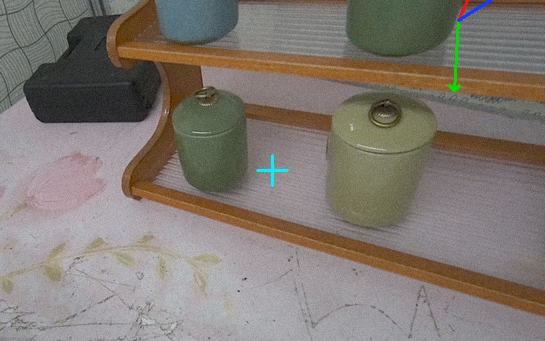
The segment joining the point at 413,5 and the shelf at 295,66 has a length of 8 centimeters.
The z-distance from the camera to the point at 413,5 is 30 centimeters.
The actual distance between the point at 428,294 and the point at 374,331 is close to 6 centimeters.
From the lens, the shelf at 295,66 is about 32 centimeters away.
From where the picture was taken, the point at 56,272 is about 37 centimeters away.
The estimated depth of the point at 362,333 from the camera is 33 centimeters.
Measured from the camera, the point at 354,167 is 36 centimeters away.
